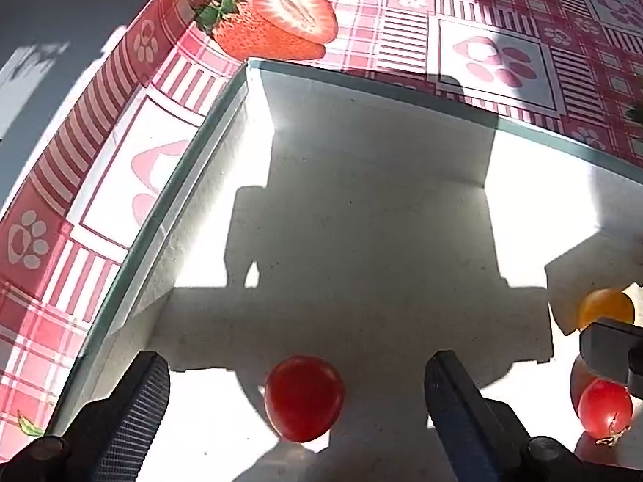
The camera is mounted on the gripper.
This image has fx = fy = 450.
### If I tell a helper to swap the red cherry tomato @ 303,388 with the orange fruit @ 608,302, in which direction would they carry the red cherry tomato @ 303,388 across the image, left or right?
Right.

### Of two statements, 'the orange fruit @ 608,302 is left of the centre' and 'the orange fruit @ 608,302 is right of the centre', which is true, the first or the second?
The second.

